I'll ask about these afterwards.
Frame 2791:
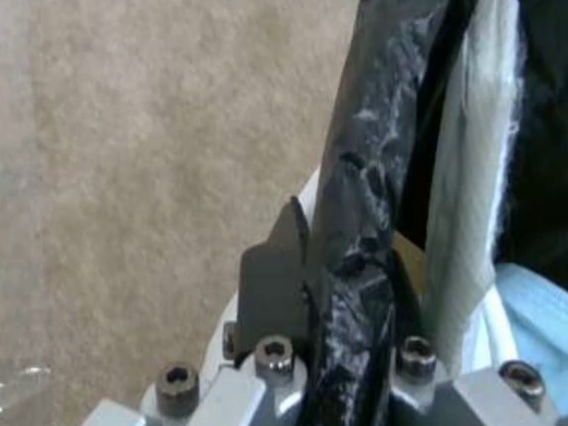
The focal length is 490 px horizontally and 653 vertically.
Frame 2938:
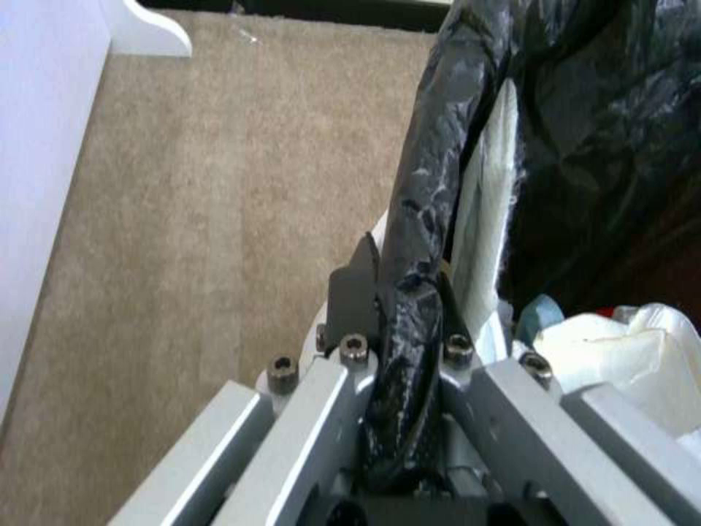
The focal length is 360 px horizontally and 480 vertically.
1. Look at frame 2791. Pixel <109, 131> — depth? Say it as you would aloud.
Fifty-five centimetres.
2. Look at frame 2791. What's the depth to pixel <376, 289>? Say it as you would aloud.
Eleven centimetres.
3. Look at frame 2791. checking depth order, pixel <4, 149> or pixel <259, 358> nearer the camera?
Pixel <259, 358>.
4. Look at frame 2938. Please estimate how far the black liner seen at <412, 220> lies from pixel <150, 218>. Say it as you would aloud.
Fifty-two centimetres.
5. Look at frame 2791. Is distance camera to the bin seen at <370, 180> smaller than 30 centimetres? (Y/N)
Y.
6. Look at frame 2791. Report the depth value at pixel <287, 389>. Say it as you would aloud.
Ten centimetres.
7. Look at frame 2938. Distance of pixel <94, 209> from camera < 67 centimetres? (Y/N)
Y.
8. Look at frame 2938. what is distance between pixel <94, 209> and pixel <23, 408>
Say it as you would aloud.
Twenty-two centimetres.
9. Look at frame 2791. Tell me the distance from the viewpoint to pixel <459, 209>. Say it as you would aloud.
Fourteen centimetres.
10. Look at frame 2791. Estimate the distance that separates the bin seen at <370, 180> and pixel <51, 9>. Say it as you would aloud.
Sixty-two centimetres.
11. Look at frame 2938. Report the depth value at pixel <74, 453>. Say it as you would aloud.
Thirty-nine centimetres.
